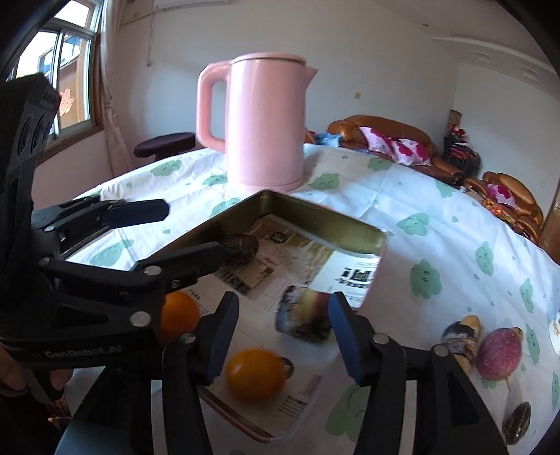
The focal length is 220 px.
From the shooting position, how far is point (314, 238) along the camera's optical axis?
247mm

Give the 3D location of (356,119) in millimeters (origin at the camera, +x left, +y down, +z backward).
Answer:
(-921, -1523, -2270)

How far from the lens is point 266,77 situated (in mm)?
237

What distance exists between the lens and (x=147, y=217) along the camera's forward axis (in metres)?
0.144

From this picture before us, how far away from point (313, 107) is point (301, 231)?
2.545 metres

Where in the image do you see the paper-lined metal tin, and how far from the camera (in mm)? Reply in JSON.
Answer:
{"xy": [317, 215], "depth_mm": 234}

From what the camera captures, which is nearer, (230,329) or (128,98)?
(230,329)

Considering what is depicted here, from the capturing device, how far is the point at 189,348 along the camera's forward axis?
66mm

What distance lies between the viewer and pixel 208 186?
0.355m

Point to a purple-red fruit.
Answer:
(496, 355)

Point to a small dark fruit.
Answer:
(516, 425)

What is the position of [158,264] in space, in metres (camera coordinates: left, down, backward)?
(0.057, 0.011, -0.086)

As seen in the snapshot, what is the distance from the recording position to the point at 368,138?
208.9 centimetres

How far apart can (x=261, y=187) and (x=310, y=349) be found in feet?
0.847

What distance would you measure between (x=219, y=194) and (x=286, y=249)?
6.60 inches

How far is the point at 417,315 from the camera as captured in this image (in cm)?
16.5

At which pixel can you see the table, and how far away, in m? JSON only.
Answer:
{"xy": [438, 224], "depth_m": 0.283}

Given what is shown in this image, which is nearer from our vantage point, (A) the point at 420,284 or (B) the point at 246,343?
(B) the point at 246,343

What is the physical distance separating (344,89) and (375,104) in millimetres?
547

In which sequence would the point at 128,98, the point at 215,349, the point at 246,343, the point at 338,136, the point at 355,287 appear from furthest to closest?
the point at 128,98 → the point at 338,136 → the point at 355,287 → the point at 246,343 → the point at 215,349

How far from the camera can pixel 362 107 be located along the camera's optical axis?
2347mm
